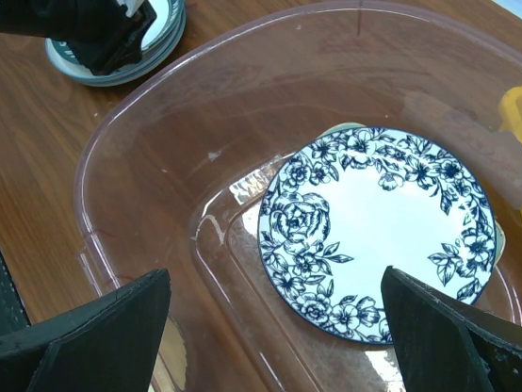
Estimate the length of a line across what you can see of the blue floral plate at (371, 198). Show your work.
Actual size ≈ 21.4 cm
Opposite edges: (271, 280), (477, 181)
Apparent size = √((477 - 271)² + (280 - 181)²) = 229 px
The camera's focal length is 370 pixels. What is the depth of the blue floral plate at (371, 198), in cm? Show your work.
Depth = focal length · actual size / apparent size = 370 · 21.4 / 229 = 34.6 cm
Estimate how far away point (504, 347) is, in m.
0.070
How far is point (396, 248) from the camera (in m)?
0.350
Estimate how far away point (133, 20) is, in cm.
36.4
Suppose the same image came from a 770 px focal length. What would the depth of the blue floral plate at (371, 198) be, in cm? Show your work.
Depth = focal length · actual size / apparent size = 770 · 21.4 / 229 = 72.0 cm
